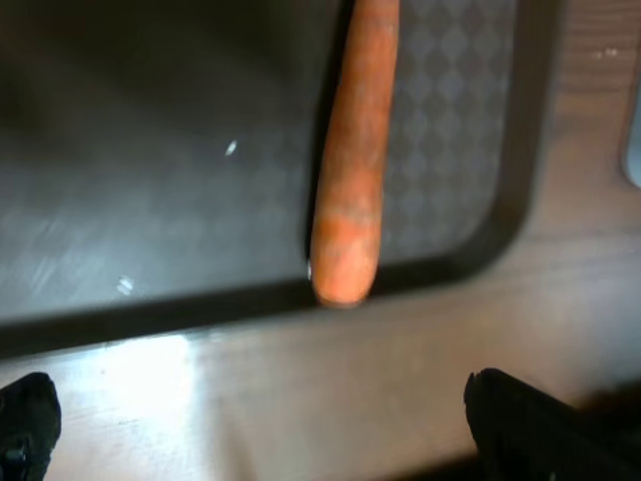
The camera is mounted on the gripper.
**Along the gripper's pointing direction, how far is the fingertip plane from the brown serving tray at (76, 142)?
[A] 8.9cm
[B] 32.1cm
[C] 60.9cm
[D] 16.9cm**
[A]

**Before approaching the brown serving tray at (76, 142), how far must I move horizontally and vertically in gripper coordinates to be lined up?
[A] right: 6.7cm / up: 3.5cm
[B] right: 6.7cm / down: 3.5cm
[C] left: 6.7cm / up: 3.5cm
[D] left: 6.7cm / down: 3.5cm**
[C]

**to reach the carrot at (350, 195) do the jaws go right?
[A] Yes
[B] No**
[A]

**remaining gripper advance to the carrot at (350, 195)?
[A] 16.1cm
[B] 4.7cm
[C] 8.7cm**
[C]

